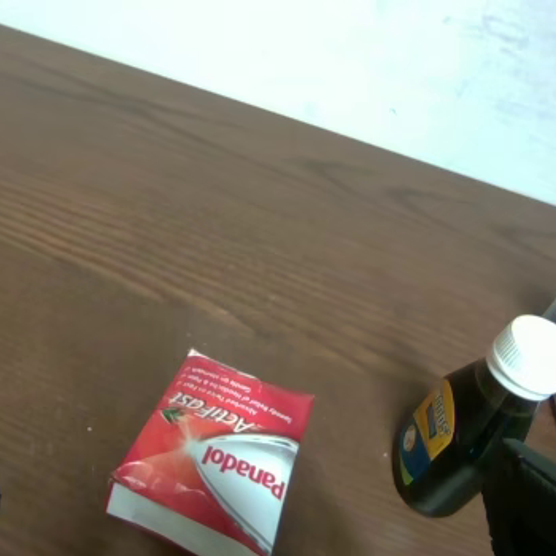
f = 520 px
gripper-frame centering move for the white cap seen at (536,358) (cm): right by 12.2, down by 4.2
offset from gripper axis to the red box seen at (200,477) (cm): left by 1.1, down by 9.6
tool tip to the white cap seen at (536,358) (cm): 16.3
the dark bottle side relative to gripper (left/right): right
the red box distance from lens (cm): 21.7
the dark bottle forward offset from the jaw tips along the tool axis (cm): 10.6
